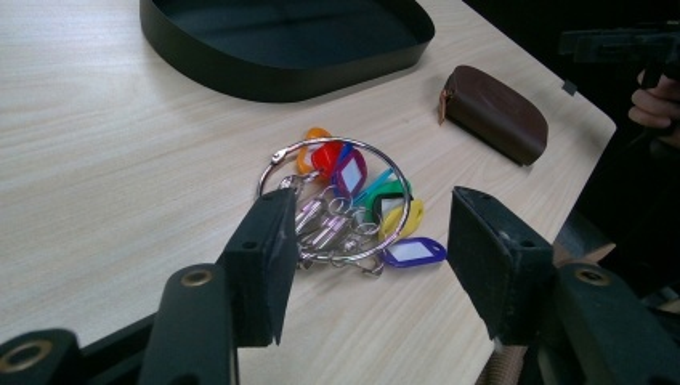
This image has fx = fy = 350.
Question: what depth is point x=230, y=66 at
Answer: The depth is 213 mm.

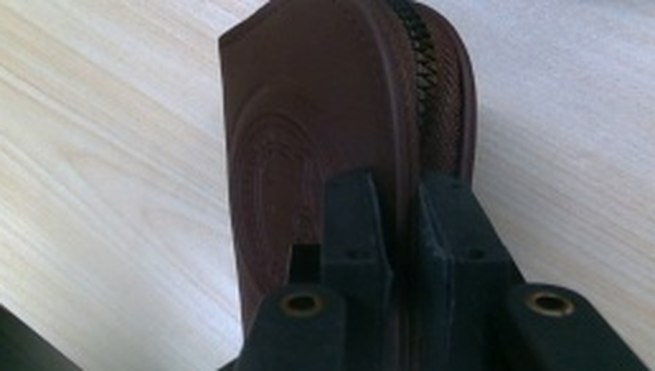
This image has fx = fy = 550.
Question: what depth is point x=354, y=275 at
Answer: The depth is 76 mm.

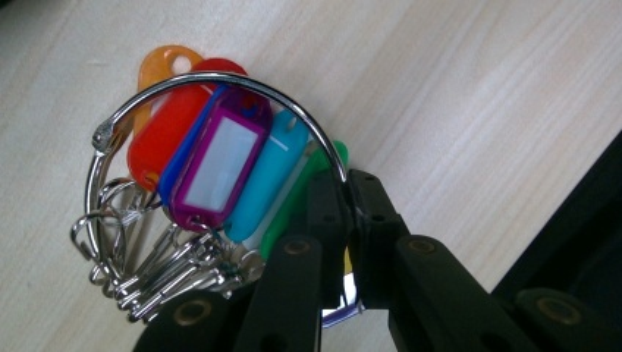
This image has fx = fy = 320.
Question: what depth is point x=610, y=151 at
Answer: The depth is 196 mm.

